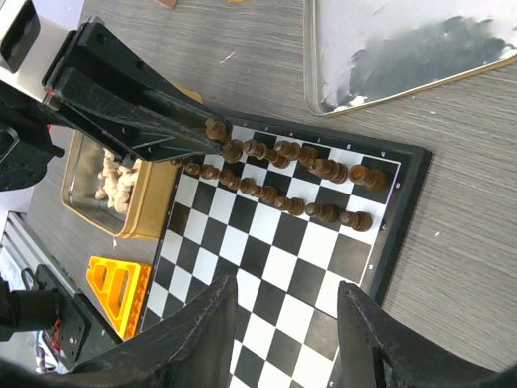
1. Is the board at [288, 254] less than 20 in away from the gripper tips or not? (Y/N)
Y.
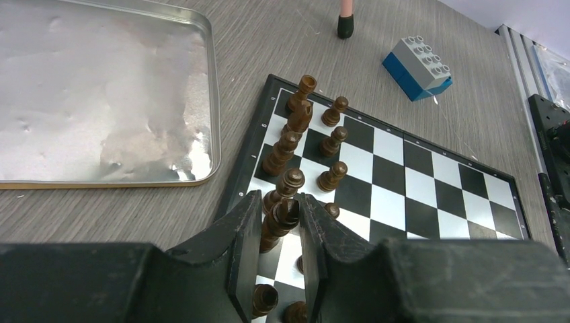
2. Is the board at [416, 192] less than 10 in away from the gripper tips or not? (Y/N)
Y.
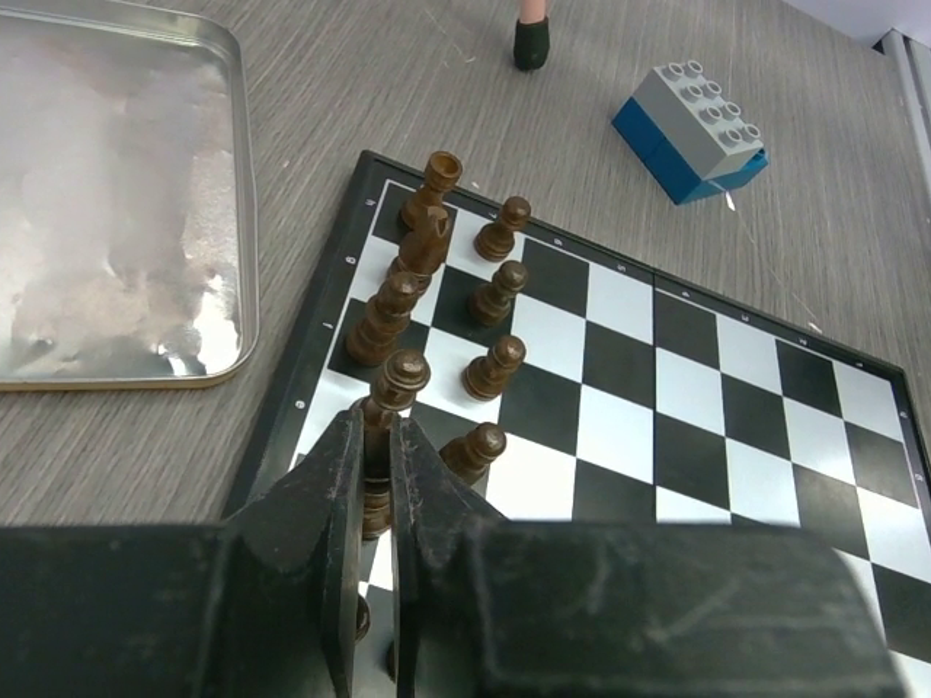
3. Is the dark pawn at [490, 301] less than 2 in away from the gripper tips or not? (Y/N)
N.
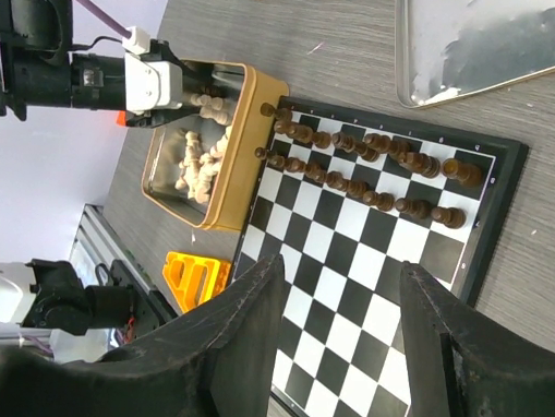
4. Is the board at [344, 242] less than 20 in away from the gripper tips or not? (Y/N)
Y.
